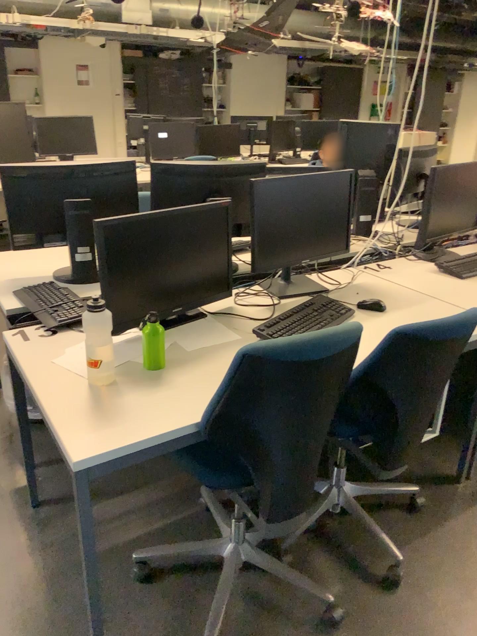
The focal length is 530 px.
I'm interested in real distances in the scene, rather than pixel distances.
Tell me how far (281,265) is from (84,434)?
3.80 feet

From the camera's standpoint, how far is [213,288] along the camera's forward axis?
2.02 m

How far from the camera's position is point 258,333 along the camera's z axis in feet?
5.28

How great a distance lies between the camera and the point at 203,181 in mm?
2352

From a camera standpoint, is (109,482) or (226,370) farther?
(109,482)

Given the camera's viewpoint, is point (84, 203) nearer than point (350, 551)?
No

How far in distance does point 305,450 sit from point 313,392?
0.22 meters

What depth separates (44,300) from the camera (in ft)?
6.45

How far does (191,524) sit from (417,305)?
120 cm

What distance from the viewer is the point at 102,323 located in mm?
1433

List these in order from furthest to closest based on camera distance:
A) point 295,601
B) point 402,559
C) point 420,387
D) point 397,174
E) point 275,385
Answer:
1. point 397,174
2. point 402,559
3. point 295,601
4. point 420,387
5. point 275,385

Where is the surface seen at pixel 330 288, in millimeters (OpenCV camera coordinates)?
(401, -98, 2275)

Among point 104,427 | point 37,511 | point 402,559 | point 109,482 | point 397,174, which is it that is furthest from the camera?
point 397,174

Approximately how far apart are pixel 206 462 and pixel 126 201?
128cm

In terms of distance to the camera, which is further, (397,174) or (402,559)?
(397,174)

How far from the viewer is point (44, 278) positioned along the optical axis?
2377 mm

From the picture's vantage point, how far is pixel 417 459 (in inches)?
92.4

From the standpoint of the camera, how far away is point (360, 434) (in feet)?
5.63

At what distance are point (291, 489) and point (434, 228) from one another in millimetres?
2066

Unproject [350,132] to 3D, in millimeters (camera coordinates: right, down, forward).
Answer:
(650, -1034, 3041)

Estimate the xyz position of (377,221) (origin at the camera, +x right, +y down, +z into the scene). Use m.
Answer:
(0.66, -0.43, 2.50)

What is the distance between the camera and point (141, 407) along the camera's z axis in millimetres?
1367

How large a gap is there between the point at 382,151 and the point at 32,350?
211 cm
